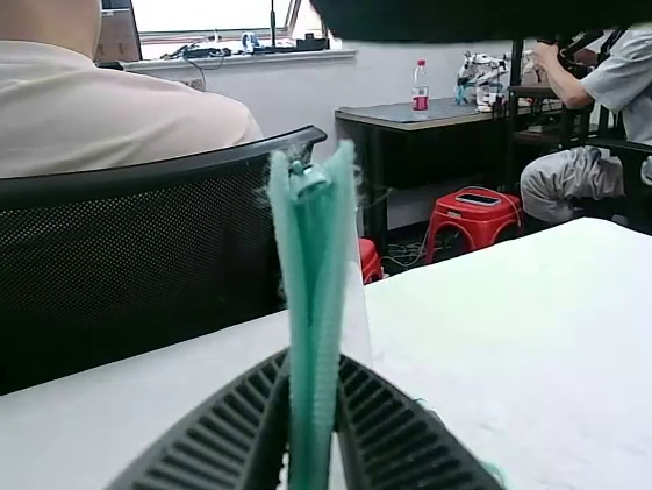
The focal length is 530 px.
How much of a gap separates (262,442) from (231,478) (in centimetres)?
1.1

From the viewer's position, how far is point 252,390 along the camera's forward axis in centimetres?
10.8

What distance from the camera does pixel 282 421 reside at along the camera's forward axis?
0.361 feet

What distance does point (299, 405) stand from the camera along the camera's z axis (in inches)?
4.31

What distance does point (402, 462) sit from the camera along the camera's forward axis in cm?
8.9

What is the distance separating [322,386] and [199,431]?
0.026 meters

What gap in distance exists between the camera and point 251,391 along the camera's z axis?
0.355ft

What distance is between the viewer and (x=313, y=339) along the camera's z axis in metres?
0.108

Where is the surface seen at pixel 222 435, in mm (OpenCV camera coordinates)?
(-19, 35, 97)

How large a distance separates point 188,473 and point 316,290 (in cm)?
4.0

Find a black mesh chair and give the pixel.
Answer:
[114, 254]

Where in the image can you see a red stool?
(468, 214)

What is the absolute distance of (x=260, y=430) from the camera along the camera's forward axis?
3.89 inches

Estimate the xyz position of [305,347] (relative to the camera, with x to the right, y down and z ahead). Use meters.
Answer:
(-0.004, 0.021, 0.108)

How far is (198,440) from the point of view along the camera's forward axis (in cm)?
9.5
